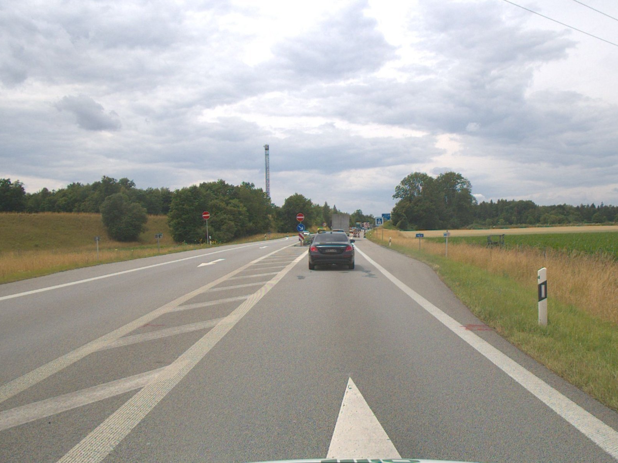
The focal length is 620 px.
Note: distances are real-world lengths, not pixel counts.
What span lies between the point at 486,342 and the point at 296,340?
8.58 feet

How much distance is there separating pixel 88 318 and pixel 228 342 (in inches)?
145

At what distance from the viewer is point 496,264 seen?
25.8 metres

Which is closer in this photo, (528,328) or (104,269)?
(528,328)

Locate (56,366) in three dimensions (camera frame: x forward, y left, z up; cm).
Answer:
(705, 279, -143)

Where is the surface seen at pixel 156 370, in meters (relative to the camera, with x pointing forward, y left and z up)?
(6.75, 1.62, -1.42)

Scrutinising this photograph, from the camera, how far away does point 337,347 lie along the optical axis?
8074 mm

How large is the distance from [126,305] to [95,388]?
6.89 meters

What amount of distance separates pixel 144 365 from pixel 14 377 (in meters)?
1.31

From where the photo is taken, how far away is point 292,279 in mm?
19259

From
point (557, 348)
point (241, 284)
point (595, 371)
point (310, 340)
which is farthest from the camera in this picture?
point (241, 284)

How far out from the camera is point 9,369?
699cm

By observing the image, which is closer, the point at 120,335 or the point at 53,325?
the point at 120,335

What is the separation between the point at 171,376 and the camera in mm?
6489

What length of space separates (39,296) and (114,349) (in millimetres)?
7248

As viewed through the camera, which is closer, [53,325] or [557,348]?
[557,348]

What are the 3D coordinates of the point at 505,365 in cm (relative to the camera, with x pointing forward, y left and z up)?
(696, -222, -144)

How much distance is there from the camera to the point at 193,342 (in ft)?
27.5

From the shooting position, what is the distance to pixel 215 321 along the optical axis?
10.5 m

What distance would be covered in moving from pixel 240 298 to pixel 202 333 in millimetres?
4771

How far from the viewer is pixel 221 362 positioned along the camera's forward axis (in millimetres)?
7166

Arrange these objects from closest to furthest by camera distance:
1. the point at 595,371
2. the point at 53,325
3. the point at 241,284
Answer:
the point at 595,371 → the point at 53,325 → the point at 241,284

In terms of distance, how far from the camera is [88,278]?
19.6 metres
